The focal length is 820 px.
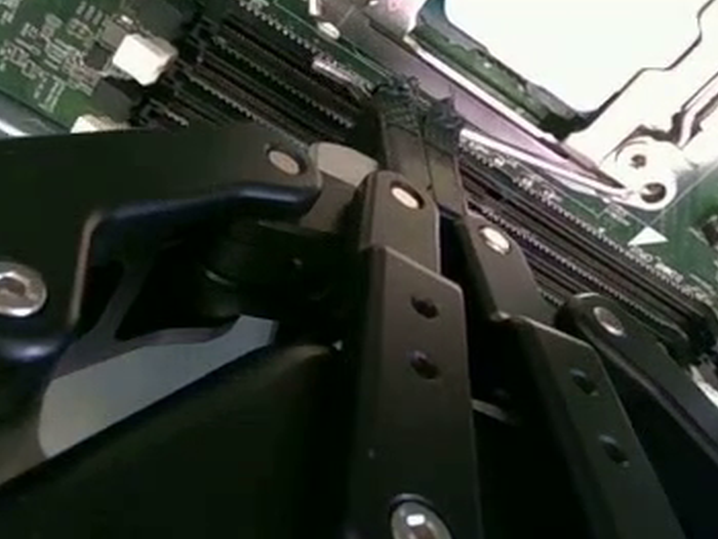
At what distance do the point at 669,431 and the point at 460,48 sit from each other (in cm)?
8.3

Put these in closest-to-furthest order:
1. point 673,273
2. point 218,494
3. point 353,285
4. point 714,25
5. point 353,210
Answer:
point 218,494, point 353,285, point 353,210, point 714,25, point 673,273

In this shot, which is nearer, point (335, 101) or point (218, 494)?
point (218, 494)

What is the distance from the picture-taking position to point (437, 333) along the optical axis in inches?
3.56

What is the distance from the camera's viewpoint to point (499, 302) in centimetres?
10.8

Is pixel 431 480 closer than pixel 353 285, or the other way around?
pixel 431 480

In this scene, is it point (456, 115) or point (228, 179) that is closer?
point (228, 179)

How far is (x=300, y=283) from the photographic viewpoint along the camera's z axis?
111mm

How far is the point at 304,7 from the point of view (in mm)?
154

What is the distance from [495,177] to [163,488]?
12.3cm

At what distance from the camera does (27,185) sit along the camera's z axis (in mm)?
84

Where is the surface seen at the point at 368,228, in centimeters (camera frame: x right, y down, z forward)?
(0.1, -0.5, 10.6)

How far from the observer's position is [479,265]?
11.6 cm

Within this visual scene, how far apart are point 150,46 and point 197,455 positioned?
9.4 centimetres

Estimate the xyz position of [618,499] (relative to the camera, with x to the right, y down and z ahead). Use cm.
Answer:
(2.4, 2.1, 7.8)

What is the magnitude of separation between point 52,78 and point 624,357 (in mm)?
124

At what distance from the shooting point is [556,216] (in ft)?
0.594

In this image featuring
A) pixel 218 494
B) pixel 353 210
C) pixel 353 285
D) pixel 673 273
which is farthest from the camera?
pixel 673 273

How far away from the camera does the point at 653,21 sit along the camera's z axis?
0.482 feet

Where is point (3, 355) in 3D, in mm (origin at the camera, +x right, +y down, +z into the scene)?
(-30, 7, 67)

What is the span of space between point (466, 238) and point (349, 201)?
1.8 centimetres

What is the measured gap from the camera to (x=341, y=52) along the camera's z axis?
0.159m
